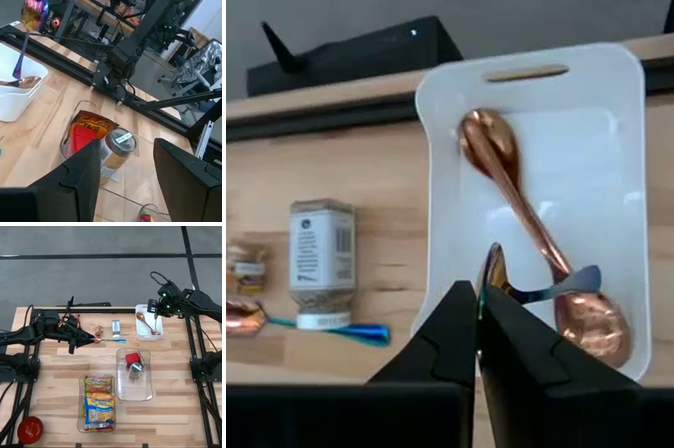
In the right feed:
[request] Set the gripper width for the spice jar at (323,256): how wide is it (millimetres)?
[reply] 56 mm
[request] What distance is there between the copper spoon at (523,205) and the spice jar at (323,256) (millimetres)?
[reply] 164 mm
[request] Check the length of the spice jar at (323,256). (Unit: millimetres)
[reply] 106 mm
